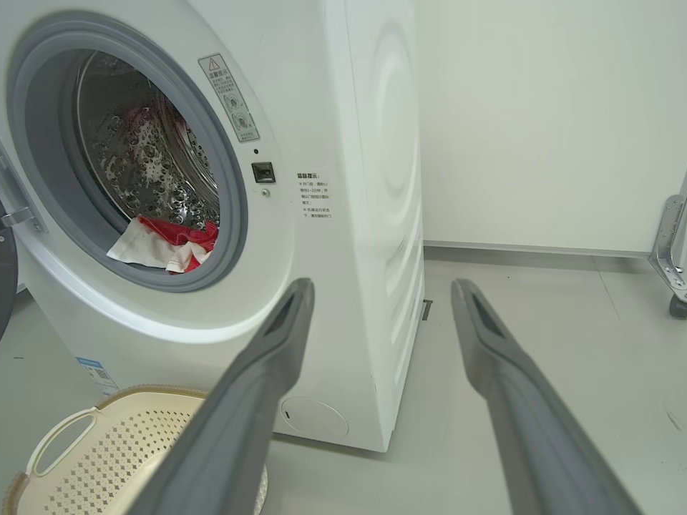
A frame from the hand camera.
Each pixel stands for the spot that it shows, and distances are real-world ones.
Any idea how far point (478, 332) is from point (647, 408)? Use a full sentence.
The vector from point (478, 332) to point (647, 408) has a length of 69.5 centimetres.
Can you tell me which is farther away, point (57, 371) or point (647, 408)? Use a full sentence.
Between point (57, 371) and point (647, 408), the more distant from the lens is point (57, 371).
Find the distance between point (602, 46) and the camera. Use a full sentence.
From where the picture was taken, point (602, 46) is about 67.3 centimetres away.
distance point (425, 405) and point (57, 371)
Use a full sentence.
The direct distance between point (425, 405) and point (57, 371) works out to 86.8 centimetres.
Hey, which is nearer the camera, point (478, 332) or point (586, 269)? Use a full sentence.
Out of point (478, 332) and point (586, 269), closest to the camera is point (478, 332).
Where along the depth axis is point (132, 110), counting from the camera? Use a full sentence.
From the viewpoint of this photo, point (132, 110) is 55.2 centimetres away.
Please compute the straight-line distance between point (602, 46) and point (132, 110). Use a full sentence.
In the real scene, point (602, 46) and point (132, 110) are separated by 85.5 centimetres, point to point.
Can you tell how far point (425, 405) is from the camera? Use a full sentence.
Point (425, 405) lies at roughly 61.6 centimetres from the camera.
